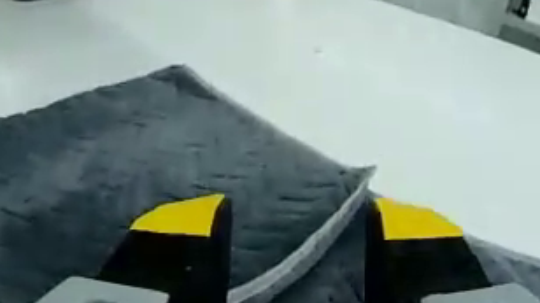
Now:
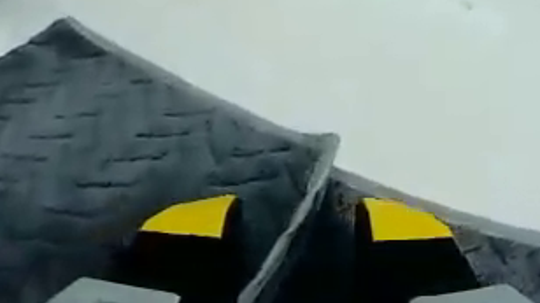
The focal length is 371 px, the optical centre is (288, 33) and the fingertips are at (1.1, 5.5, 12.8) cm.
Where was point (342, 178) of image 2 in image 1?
[372, 195]
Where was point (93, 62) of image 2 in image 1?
[207, 102]
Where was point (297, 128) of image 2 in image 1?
[347, 164]
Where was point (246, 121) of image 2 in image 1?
[317, 155]
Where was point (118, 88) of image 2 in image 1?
[228, 122]
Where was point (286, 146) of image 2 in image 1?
[338, 175]
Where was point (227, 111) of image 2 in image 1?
[303, 148]
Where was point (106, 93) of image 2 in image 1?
[219, 124]
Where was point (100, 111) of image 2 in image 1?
[216, 134]
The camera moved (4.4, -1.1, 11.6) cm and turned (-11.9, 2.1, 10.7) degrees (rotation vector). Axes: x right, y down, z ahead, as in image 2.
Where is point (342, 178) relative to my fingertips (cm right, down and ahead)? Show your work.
Same point in image 1: (372, 195)
Lens distortion: too large to triangulate
Estimated depth: about 15.2 cm
Right of the camera: about 2.4 cm
Down from the camera: about 6.4 cm
Offset = (right, down, depth) - fingertips = (2.4, 6.4, 15.2) - (1.1, 5.5, 12.8) = (1.3, 0.9, 2.4) cm
Would closing now pinch that exact spot? no
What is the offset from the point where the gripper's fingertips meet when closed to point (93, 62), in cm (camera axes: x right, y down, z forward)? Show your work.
Same point in image 1: (207, 102)
Lens distortion: too large to triangulate
Estimated depth: about 20.7 cm
Right of the camera: about -12.1 cm
Down from the camera: about 1.8 cm
Offset = (right, down, depth) - fingertips = (-12.1, 1.8, 20.7) - (1.1, 5.5, 12.8) = (-13.2, -3.7, 7.9) cm
Would closing now pinch that exact spot? no
